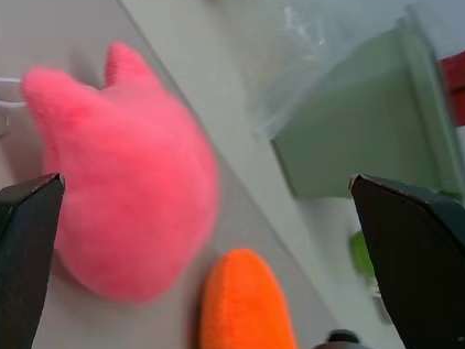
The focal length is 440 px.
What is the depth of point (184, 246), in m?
0.168
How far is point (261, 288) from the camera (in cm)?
23.6
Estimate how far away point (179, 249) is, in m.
0.166
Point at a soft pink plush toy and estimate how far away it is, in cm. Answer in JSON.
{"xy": [131, 178], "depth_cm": 14.6}
